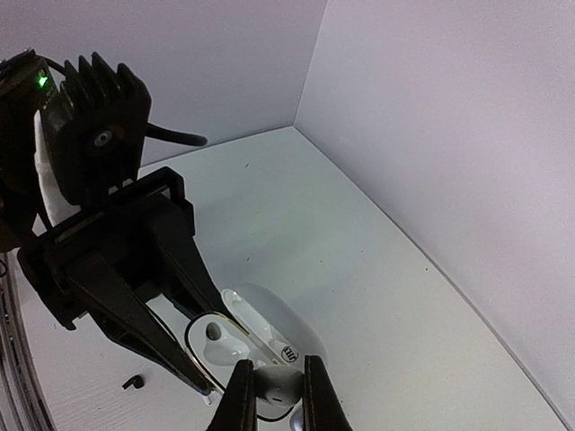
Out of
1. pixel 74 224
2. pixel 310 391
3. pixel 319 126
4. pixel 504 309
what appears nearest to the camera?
pixel 310 391

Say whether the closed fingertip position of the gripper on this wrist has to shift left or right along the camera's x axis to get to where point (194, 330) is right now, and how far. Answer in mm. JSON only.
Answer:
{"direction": "left", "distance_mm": 32}

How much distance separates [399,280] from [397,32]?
0.465 metres

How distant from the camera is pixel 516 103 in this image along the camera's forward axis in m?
0.361

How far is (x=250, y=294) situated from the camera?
0.116 meters

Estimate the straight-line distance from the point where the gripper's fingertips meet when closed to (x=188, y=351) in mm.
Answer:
39

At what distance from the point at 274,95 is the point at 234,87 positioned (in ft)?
0.391

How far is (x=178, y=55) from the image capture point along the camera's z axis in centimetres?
47.3

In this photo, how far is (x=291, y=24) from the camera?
56.0cm

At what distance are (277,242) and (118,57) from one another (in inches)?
16.46

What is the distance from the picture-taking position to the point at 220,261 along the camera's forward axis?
0.493 metres

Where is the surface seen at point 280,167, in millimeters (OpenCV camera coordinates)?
(-1, -108, 679)

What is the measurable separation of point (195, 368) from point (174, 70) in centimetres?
52.2

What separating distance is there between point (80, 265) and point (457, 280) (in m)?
0.654

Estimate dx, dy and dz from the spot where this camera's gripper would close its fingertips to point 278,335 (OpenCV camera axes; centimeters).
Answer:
(-0.1, -0.6, 2.0)

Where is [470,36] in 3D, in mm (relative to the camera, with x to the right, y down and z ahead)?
(304, -290, 375)

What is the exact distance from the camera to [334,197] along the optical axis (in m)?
0.650

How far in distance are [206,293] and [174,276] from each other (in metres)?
0.022

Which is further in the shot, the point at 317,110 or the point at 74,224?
the point at 317,110

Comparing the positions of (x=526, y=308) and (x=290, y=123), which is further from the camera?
(x=290, y=123)

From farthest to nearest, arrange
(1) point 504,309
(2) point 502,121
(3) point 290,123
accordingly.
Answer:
(3) point 290,123 > (1) point 504,309 > (2) point 502,121

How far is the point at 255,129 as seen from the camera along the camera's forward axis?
740mm

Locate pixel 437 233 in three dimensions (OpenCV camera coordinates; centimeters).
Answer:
(31.9, 3.5, 57.9)

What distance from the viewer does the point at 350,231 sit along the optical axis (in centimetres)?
59.7

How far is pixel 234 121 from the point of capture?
2.226ft

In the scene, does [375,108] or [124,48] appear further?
[375,108]

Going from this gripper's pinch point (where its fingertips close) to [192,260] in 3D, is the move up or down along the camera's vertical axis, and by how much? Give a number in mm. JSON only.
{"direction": "up", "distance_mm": 31}
